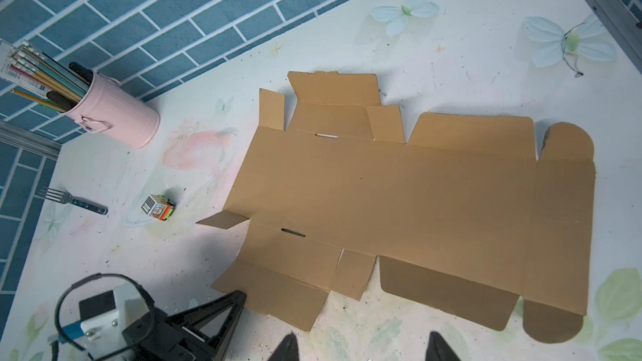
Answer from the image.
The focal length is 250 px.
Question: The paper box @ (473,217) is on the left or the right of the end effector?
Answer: Right

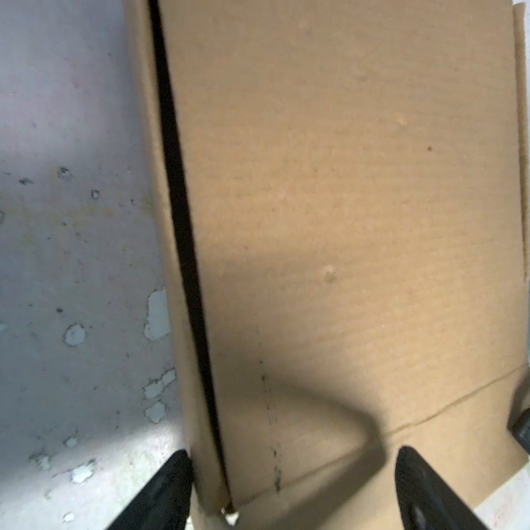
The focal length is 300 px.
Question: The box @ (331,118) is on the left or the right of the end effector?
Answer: Right

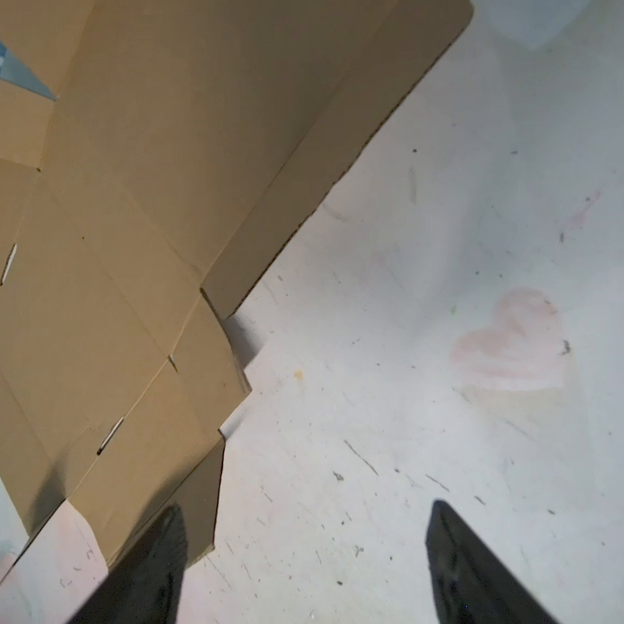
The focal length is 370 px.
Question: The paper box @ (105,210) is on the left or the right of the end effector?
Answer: Left

